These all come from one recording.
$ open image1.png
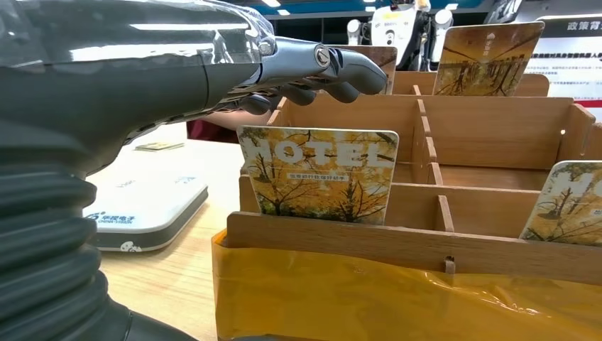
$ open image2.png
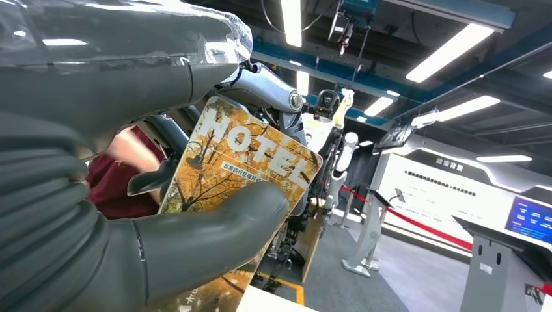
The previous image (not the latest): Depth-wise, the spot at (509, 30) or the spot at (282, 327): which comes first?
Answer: the spot at (282, 327)
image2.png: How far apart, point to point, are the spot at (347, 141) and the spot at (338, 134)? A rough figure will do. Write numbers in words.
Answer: seven centimetres
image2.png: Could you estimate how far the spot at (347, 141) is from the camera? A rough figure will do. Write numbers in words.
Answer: one hundred forty-nine centimetres
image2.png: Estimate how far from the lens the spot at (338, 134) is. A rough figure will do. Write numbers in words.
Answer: one hundred fifty-three centimetres
